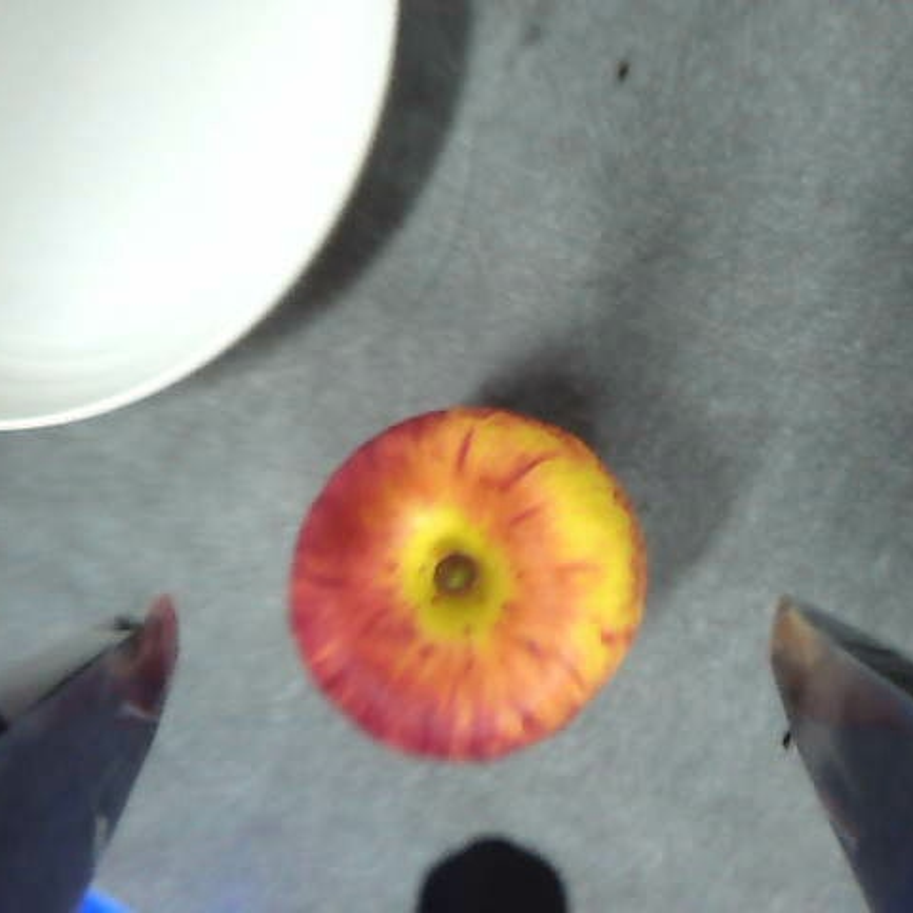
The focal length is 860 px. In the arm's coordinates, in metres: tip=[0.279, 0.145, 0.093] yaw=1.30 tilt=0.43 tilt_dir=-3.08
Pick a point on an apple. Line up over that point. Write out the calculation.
Apple: pixel (465, 581)
Going straight down, the gripper lands at: (493, 602)
Offset right in the image ~ -0.006 m
Offset up in the image ~ 0.003 m
Image right, in the arm's axes = (cos(yaw), sin(yaw)) = (cos(1.30), sin(1.30)) = (0.267, 0.964)
Image up, in the arm's axes = (-sin(yaw), cos(yaw)) = (-0.964, 0.267)
Move = offset right * image right + offset up * image up = -0.006 * (0.267, 0.964) + 0.003 * (-0.964, 0.267) = (-0.004, -0.005) m
New position = tip + move = (0.279, 0.145) + (-0.004, -0.005) = (0.275, 0.140) m
Distance to move = sqrt((-0.004)**2 + (-0.005)**2) = 0.006 m
Lined up already (within 0.02 m)? 0.006 < 0.02, so yes
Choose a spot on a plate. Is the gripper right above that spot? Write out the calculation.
Plate: pixel (101, 193)
Going straight down, the gripper lands at: (493, 602)
Offset right in the image ~ -0.114 m
Offset up in the image ~ 0.098 m
Image right, in the arm's axes = (cos(yaw), sin(yaw)) = (cos(1.30), sin(1.30)) = (0.267, 0.964)
Image up, in the arm's axes = (-sin(yaw), cos(yaw)) = (-0.964, 0.267)
Move = offset right * image right + offset up * image up = -0.114 * (0.267, 0.964) + 0.098 * (-0.964, 0.267) = (-0.125, -0.084) m
New position = tip + move = (0.279, 0.145) + (-0.125, -0.084) = (0.154, 0.061) m
Distance to move = sqrt((-0.125)**2 + (-0.084)**2) = 0.151 m
Lined up (within 0.02 m)? 0.151 >= 0.02, so no
